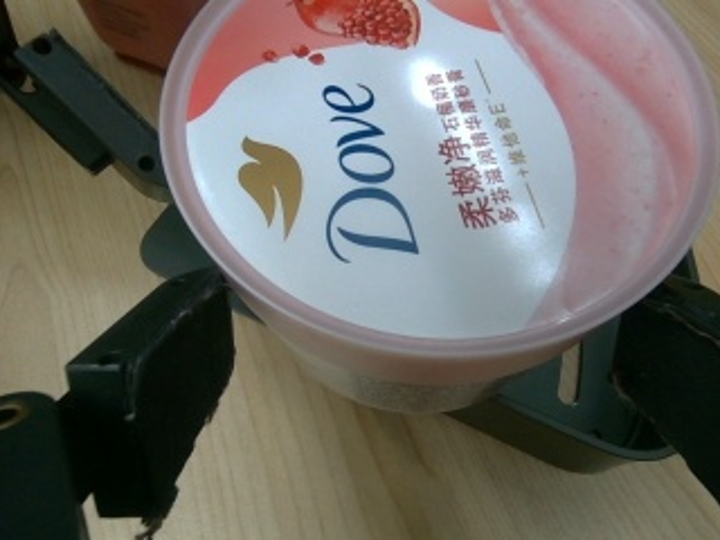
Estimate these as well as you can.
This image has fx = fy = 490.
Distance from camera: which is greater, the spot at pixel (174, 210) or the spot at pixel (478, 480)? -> The spot at pixel (174, 210).
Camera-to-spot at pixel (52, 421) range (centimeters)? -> ~5.7 cm.
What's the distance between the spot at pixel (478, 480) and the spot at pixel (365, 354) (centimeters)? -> ~13.9 cm.
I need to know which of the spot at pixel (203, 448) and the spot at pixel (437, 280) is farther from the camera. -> The spot at pixel (203, 448).
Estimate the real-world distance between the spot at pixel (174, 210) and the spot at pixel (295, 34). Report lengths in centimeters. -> ~16.8 cm.
